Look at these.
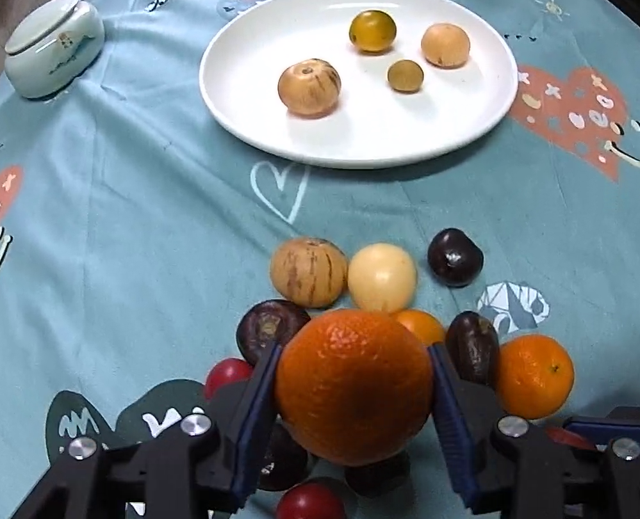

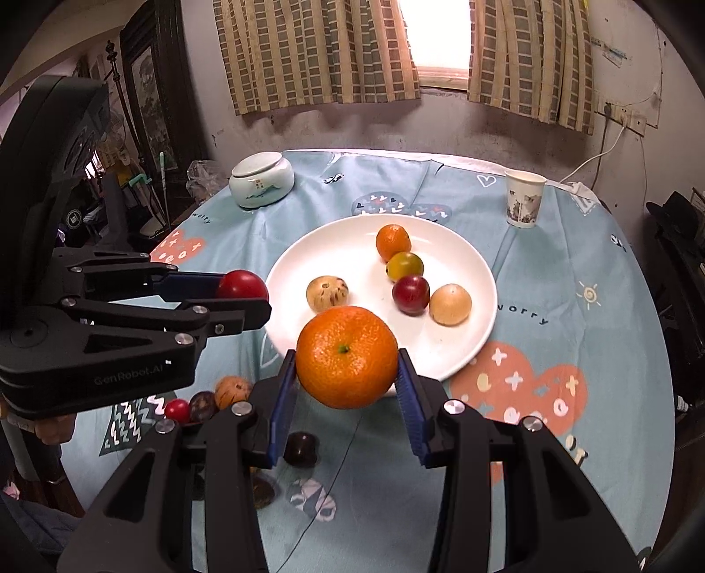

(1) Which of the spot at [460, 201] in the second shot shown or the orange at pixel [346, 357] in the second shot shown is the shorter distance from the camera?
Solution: the orange at pixel [346, 357] in the second shot shown
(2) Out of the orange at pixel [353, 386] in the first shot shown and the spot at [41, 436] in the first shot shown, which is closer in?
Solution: the orange at pixel [353, 386] in the first shot shown
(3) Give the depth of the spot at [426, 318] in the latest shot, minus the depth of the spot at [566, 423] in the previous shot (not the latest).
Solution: 13.4 centimetres
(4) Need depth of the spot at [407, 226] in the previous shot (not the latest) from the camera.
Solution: 23.5 centimetres
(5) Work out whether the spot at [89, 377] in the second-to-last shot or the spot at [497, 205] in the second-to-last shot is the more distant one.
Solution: the spot at [497, 205] in the second-to-last shot
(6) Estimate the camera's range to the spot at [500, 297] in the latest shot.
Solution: 28.4 centimetres
